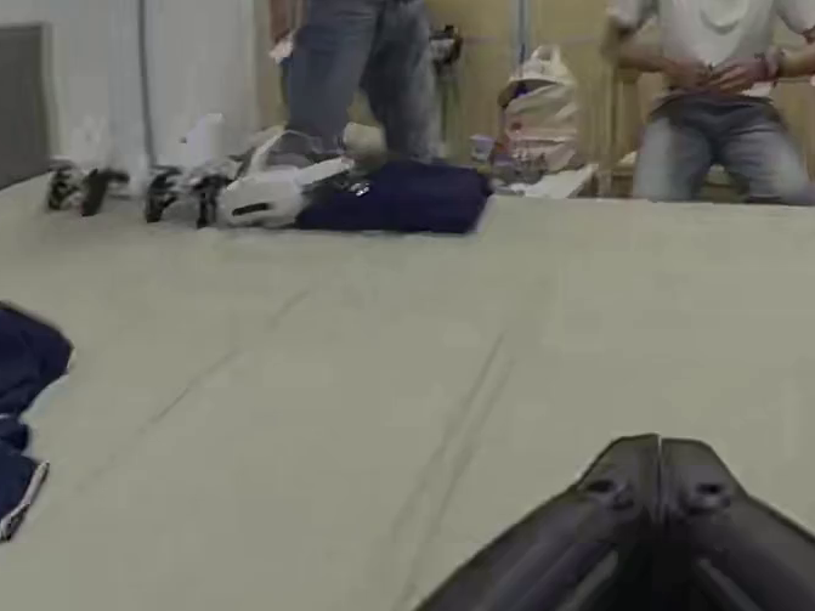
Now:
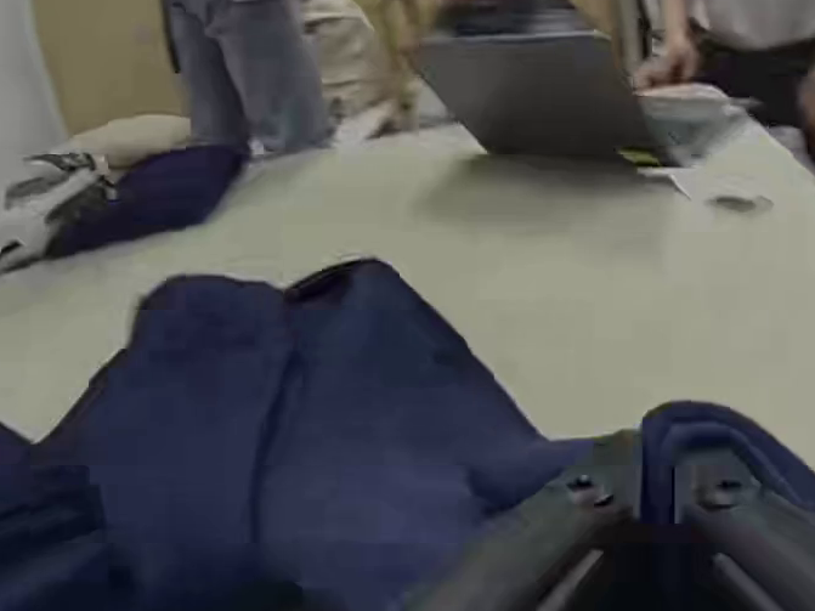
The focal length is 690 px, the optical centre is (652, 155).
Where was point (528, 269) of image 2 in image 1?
[805, 329]
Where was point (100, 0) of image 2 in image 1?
hidden
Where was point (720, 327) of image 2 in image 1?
out of view
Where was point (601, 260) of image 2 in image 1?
out of view
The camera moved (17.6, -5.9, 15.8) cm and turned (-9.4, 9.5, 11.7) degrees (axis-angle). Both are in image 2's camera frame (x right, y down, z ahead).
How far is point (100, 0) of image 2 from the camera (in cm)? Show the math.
Match in image 1: hidden, so can't triangulate
Depth ~ 173.2 cm
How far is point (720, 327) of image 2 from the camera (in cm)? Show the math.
Match in image 1: out of view, so can't triangulate
Depth ~ 49.0 cm
